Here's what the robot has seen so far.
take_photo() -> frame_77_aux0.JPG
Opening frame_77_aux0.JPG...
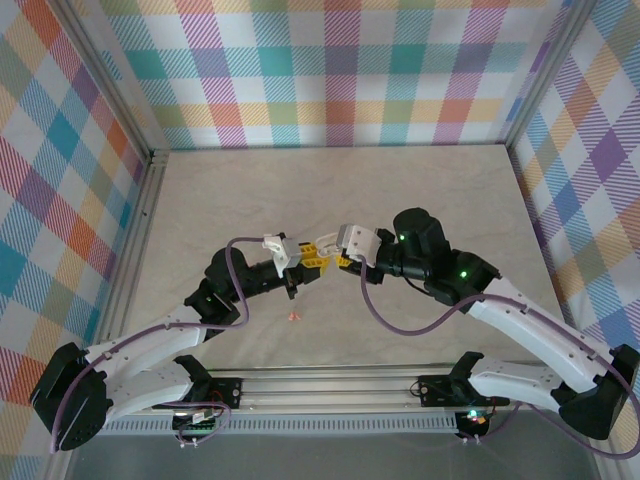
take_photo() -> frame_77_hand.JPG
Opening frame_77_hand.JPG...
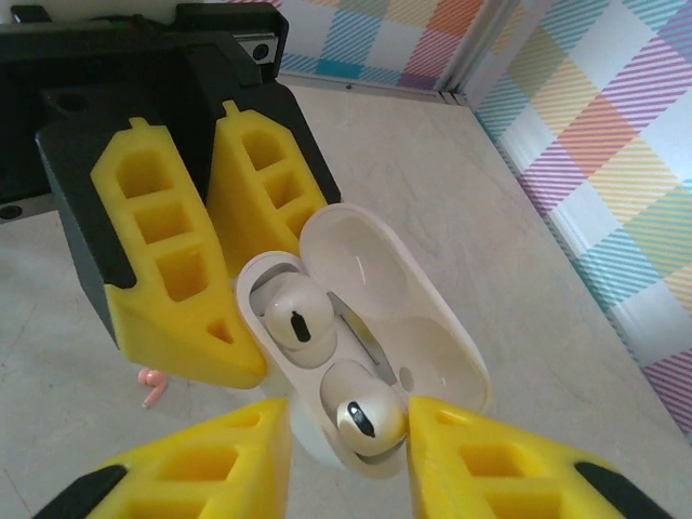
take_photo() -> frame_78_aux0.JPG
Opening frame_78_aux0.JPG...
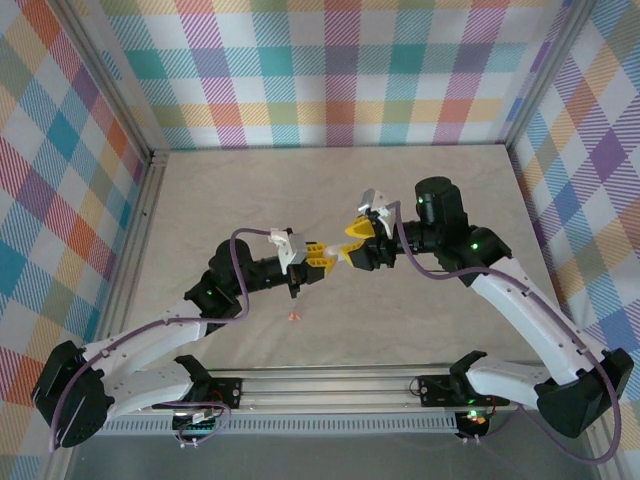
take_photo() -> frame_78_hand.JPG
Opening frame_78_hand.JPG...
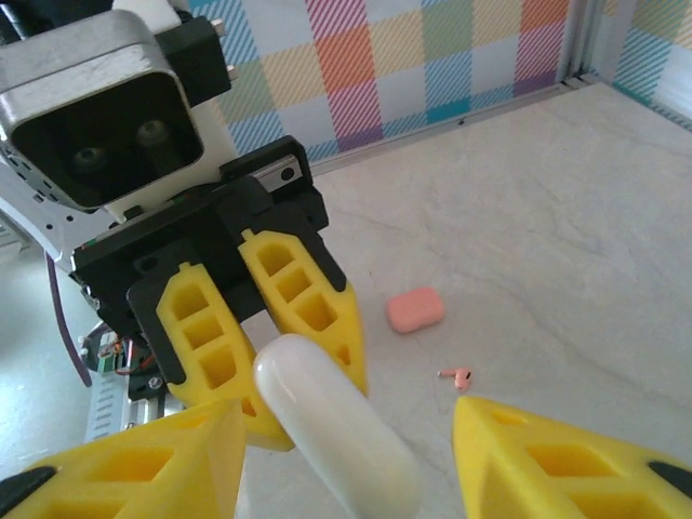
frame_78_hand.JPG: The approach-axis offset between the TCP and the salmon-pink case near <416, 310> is 12.5 inches.
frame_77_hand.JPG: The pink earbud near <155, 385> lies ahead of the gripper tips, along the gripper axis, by 7.5 inches.
